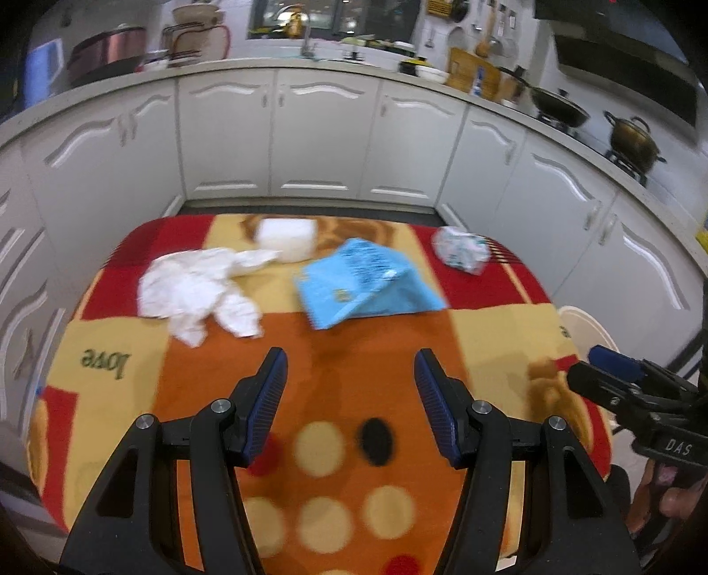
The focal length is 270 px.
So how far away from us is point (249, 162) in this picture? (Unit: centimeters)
Approx. 112.6 cm
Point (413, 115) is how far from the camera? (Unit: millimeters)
Approx. 1074 mm
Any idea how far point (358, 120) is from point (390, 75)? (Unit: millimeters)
Approx. 271 mm
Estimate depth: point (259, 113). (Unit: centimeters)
Approx. 96.2 cm
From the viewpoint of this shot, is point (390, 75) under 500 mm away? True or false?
False
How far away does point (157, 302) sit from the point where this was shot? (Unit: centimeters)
Approx. 18.5 cm
